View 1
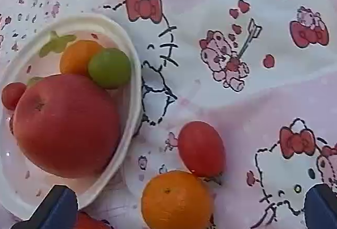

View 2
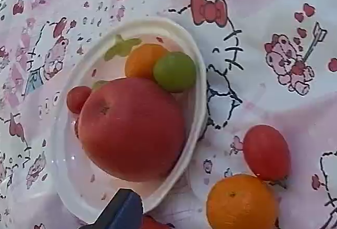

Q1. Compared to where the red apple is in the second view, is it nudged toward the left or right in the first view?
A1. left

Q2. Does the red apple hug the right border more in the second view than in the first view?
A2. yes

